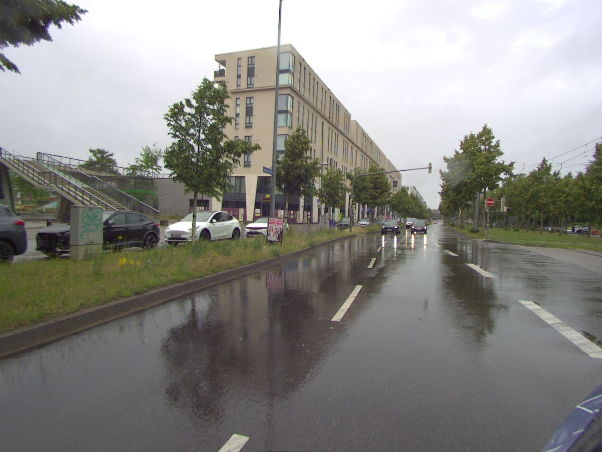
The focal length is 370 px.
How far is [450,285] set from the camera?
8.39 metres

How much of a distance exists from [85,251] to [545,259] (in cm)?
1611

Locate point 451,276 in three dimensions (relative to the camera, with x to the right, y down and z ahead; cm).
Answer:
(382, 124, 967)

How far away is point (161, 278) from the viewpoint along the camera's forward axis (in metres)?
6.86

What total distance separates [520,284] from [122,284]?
8.40 meters

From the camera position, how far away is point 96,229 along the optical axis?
9.82 metres

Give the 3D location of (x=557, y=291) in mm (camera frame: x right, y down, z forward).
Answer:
(5221, 1288, 7819)

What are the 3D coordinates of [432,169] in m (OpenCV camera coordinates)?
(11.35, -4.73, 32.77)

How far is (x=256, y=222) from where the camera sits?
24.9 metres

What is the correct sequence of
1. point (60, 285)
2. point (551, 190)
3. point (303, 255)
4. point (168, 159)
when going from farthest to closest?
point (551, 190), point (303, 255), point (168, 159), point (60, 285)

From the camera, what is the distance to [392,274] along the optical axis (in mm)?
9767

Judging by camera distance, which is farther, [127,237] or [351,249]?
[351,249]

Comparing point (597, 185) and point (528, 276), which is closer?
point (528, 276)

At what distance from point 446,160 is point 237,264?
40191 millimetres

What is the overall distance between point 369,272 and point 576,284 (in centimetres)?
478

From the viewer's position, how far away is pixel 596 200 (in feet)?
127

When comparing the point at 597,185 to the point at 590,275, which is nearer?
the point at 590,275

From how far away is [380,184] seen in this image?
47.3 metres

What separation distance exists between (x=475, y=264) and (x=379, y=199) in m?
44.6

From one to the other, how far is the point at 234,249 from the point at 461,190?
40.3m

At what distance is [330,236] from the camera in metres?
23.5

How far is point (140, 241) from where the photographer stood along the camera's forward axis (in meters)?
13.5

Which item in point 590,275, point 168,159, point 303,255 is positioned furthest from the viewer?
point 303,255
